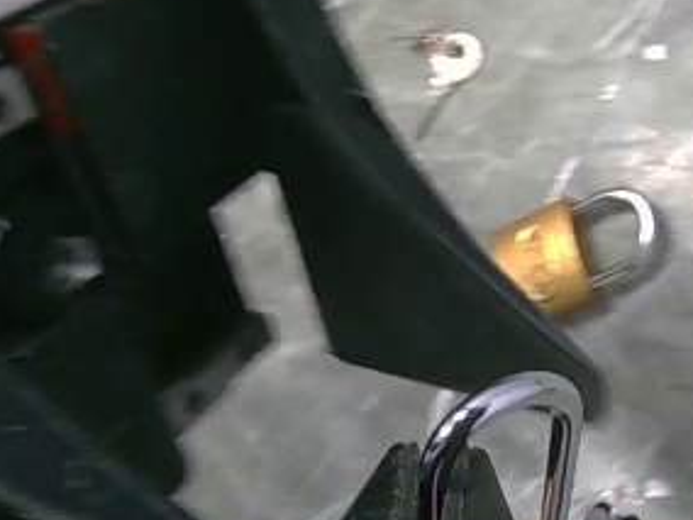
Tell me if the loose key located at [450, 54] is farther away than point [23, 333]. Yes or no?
Yes.
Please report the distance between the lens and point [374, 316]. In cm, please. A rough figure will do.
Depth: 22 cm.
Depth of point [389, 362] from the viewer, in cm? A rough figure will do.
Point [389, 362] sits about 23 cm away.
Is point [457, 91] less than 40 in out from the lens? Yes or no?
Yes.
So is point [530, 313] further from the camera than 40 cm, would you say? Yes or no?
No.
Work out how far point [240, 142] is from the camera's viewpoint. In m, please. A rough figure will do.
I'd say 0.21 m.
